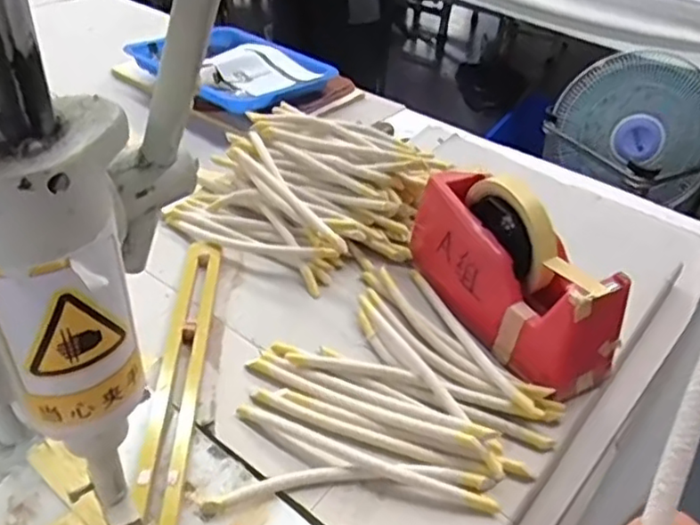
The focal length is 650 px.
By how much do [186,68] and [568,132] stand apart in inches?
60.02

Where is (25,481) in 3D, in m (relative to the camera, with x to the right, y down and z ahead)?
(-0.209, 0.141, 0.417)

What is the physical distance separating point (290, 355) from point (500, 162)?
44.9 cm

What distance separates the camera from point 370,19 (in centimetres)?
193.1

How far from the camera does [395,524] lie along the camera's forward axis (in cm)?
41.1

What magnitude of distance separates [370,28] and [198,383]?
1685mm

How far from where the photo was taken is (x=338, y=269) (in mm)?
604

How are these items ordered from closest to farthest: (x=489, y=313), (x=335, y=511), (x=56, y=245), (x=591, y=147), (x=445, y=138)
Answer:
(x=56, y=245) < (x=335, y=511) < (x=489, y=313) < (x=445, y=138) < (x=591, y=147)

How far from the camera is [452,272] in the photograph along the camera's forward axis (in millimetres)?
550

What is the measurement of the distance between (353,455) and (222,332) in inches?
6.39

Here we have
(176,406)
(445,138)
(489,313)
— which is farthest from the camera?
(445,138)

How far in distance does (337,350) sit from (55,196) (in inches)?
13.20

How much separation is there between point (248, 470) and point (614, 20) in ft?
5.358

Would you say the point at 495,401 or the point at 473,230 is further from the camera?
the point at 473,230

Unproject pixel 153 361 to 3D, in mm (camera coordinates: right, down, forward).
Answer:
(-152, 77, 501)

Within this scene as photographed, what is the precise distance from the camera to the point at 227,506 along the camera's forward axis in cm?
40.9

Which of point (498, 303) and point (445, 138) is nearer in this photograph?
point (498, 303)

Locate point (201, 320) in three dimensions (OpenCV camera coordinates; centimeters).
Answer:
(-12.2, 4.8, 53.5)

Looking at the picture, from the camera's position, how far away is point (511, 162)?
825mm

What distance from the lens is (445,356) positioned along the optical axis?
1.701ft

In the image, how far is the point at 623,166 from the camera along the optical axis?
1.495m

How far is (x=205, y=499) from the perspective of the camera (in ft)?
1.358

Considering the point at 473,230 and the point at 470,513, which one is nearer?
the point at 470,513
